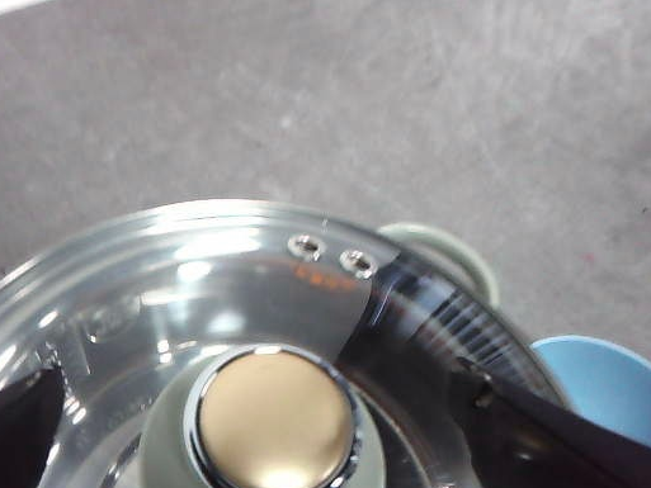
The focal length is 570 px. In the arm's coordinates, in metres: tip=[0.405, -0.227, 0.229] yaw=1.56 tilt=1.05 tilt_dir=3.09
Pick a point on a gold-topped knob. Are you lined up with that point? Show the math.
Gold-topped knob: at (276, 432)
Where the gripper would land if lowered vertically: (253, 415)
Error right in the image: about 0.005 m
Error up in the image: about -0.005 m
Image right, in the arm's axes = (cos(yaw), sin(yaw)) = (cos(1.56), sin(1.56)) = (0.011, 1.000)
Image up, in the arm's axes = (-sin(yaw), cos(yaw)) = (-1.000, 0.011)
Move = error right * image right + error up * image up = 0.005 * (0.011, 1.000) + (-0.005) * (-1.000, 0.011) = (0.005, 0.005) m
New position = tip + move = (0.405, -0.227) + (0.005, 0.005) = (0.410, -0.222) m
Length of the move = sqrt(0.005^2 + 0.005^2) = 0.007 m
Lined up (within 0.02 m)? 0.007 < 0.02, so yes
